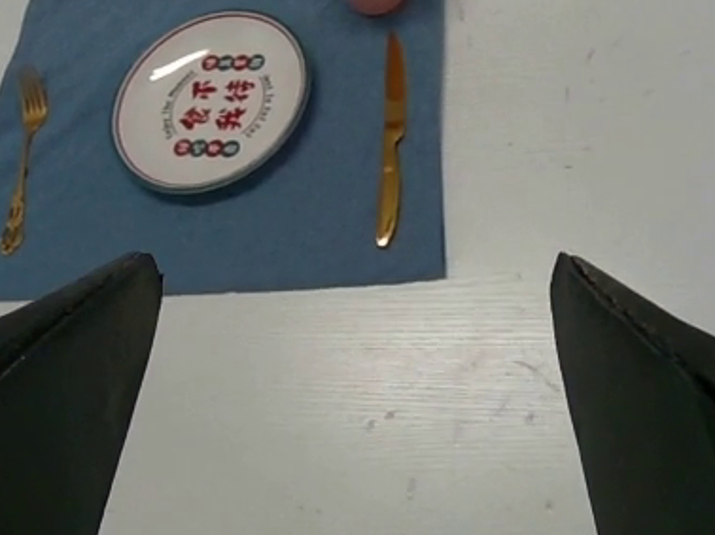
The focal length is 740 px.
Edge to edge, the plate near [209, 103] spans 19.6 cm.
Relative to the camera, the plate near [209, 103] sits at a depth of 70.4 cm.
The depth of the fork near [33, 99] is 76.5 cm.
